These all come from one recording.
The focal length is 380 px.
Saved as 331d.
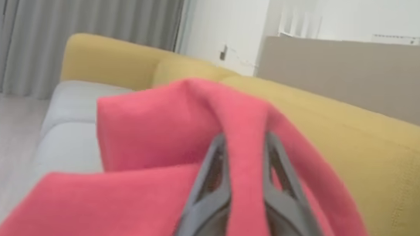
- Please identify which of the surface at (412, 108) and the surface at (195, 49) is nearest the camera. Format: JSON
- {"estimate": "surface at (412, 108)"}
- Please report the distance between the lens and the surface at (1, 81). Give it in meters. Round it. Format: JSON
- {"estimate_m": 3.4}
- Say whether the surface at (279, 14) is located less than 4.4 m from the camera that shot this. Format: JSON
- {"estimate": true}
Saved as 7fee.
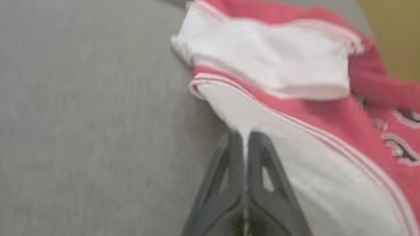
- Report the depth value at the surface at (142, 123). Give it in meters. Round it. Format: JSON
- {"estimate_m": 0.2}
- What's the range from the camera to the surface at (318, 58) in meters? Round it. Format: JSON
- {"estimate_m": 0.3}
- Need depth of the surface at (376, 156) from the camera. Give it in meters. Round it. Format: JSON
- {"estimate_m": 0.2}
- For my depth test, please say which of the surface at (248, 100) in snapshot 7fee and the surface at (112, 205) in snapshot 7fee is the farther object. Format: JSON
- {"estimate": "surface at (248, 100) in snapshot 7fee"}
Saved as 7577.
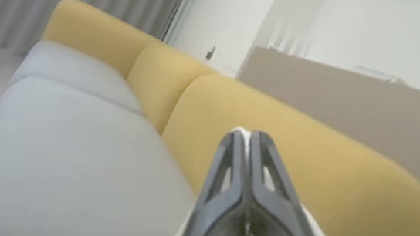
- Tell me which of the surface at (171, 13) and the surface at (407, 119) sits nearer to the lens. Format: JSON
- {"estimate": "surface at (407, 119)"}
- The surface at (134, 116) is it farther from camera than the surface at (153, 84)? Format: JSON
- {"estimate": false}
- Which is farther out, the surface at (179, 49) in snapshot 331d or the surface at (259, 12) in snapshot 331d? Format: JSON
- {"estimate": "surface at (179, 49) in snapshot 331d"}
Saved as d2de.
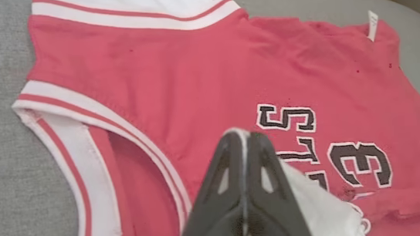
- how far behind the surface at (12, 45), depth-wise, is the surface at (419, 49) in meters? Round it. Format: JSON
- {"estimate_m": 0.3}
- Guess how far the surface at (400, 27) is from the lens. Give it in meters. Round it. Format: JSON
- {"estimate_m": 0.5}
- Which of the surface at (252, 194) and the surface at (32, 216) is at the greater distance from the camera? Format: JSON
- {"estimate": "surface at (32, 216)"}
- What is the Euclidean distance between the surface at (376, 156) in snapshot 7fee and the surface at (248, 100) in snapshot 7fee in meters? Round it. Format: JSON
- {"estimate_m": 0.1}
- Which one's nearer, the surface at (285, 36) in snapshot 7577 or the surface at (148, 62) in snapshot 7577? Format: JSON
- {"estimate": "surface at (285, 36) in snapshot 7577"}
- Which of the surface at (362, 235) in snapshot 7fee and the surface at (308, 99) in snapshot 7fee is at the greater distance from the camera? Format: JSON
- {"estimate": "surface at (308, 99) in snapshot 7fee"}
